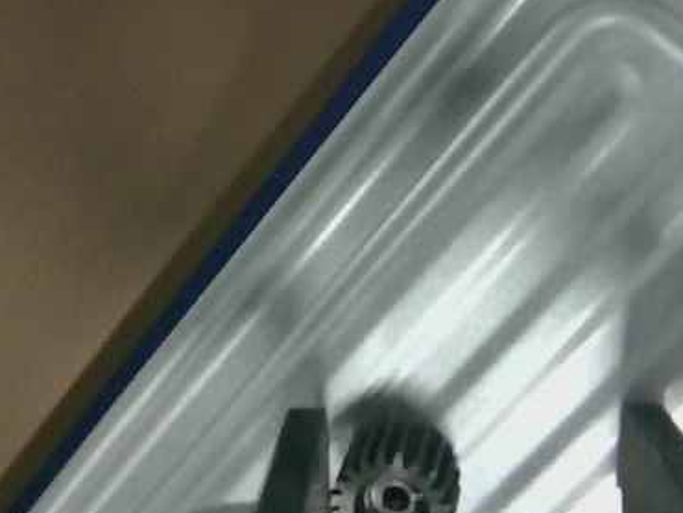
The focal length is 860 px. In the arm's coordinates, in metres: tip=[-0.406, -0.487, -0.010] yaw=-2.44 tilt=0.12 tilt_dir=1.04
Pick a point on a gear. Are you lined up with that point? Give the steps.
Gear: pixel (397, 491)
Spot straight below the gripper: (474, 451)
Offset right in the image ~ -0.013 m
Offset up in the image ~ 0.000 m
Image right, in the arm's axes = (cos(yaw), sin(yaw)) = (cos(-2.44), sin(-2.44)) = (-0.764, -0.645)
Image up, in the arm's axes = (-sin(yaw), cos(yaw)) = (0.645, -0.764)
Move = offset right * image right + offset up * image up = -0.013 * (-0.764, -0.645) + 0.000 * (0.645, -0.764) = (0.010, 0.008) m
Target = tip + move = (-0.406, -0.487) + (0.010, 0.008) = (-0.396, -0.479) m
Length of the move = sqrt(0.010**2 + 0.008**2) = 0.013 m
Lined up (within 0.02 m)? 0.013 < 0.02, so yes
